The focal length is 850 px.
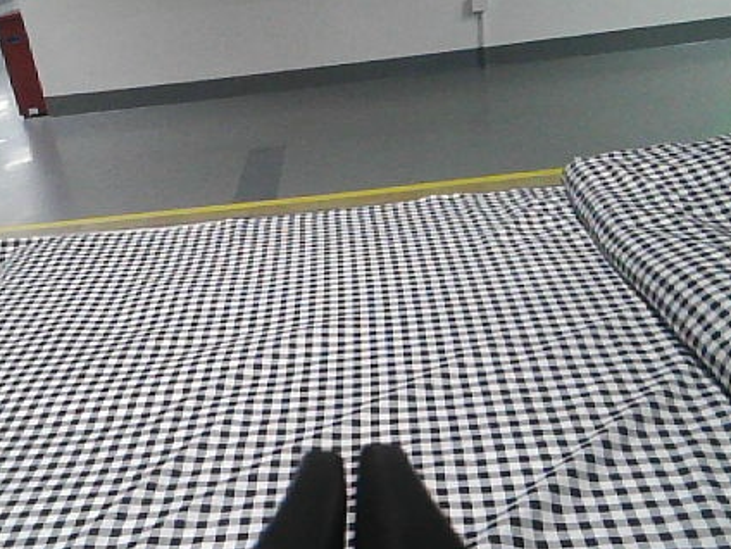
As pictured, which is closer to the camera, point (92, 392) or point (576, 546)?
point (576, 546)

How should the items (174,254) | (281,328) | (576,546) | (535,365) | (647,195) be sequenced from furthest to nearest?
(174,254) > (647,195) > (281,328) > (535,365) > (576,546)

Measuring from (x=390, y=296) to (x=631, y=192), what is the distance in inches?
15.90

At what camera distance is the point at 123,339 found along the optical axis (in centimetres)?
116.9

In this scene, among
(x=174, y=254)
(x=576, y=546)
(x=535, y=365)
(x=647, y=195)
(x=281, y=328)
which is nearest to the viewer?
(x=576, y=546)

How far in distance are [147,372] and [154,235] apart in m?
0.500

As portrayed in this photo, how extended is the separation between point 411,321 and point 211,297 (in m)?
0.326

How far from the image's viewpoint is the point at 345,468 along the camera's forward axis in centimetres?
10.7

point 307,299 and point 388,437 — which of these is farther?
point 307,299

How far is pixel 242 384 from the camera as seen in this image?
1020 mm

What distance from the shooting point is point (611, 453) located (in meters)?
0.815

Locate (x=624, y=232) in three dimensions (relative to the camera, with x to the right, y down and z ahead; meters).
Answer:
(0.358, -0.058, 1.186)

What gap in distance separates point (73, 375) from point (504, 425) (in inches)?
22.01

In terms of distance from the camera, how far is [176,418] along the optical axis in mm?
967

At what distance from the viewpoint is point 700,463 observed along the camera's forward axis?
2.574 ft

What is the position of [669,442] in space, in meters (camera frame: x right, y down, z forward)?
(0.290, 0.161, 0.817)

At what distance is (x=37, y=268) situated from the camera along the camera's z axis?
1.451 m

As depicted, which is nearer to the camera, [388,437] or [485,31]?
[388,437]

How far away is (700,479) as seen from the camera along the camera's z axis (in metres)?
0.768

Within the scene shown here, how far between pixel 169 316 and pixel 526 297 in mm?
501

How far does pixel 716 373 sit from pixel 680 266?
0.185 metres

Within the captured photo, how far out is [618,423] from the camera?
0.856 metres

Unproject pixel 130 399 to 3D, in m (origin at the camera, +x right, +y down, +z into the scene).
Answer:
(-0.282, 0.151, 1.017)
